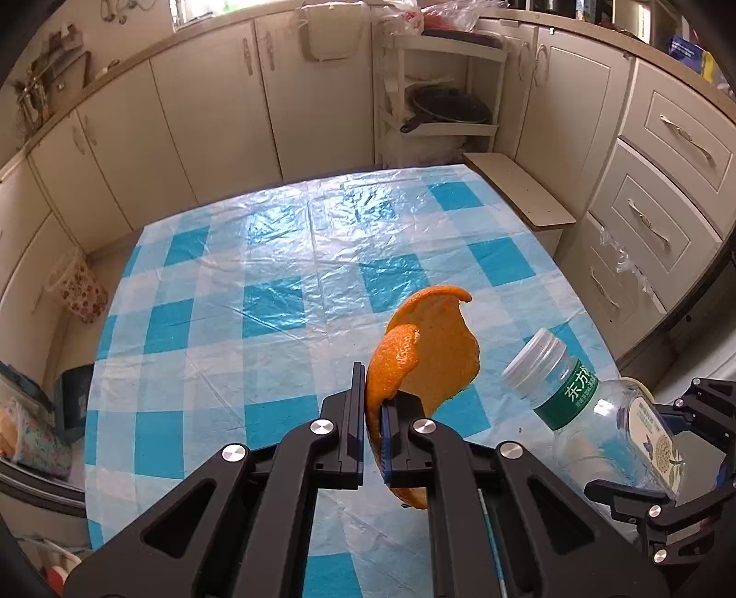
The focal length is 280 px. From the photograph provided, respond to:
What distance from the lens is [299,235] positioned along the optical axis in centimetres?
28.5

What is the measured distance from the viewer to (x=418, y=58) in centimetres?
69.2

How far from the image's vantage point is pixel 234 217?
1.026ft

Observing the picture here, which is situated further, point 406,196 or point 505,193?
point 505,193

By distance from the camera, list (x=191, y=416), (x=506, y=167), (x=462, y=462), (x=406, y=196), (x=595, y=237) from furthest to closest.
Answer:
(x=506, y=167)
(x=595, y=237)
(x=406, y=196)
(x=191, y=416)
(x=462, y=462)

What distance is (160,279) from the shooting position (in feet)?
0.839

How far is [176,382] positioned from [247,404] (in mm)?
72

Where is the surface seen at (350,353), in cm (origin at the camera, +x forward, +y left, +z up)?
(20.5, 1.2, -4.0)

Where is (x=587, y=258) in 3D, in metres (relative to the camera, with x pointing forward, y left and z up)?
(0.568, -0.579, 0.104)

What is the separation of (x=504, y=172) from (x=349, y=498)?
2.768 ft

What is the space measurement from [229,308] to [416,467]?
217 mm

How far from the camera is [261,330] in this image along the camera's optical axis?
0.219 metres

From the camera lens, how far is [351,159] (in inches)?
39.04

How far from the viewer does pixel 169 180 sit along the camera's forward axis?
827 millimetres

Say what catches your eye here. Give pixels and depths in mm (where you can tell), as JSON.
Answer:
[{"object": "floral bag", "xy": [78, 290]}, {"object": "wooden board", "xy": [520, 193], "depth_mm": 627}, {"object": "curled orange peel", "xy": [437, 350], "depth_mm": 125}, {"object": "dark pan", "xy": [442, 111], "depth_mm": 743}, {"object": "blue-checked table", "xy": [276, 258], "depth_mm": 267}]

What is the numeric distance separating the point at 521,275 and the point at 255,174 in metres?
0.998

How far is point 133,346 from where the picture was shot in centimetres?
20.5

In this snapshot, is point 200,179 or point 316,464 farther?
point 200,179
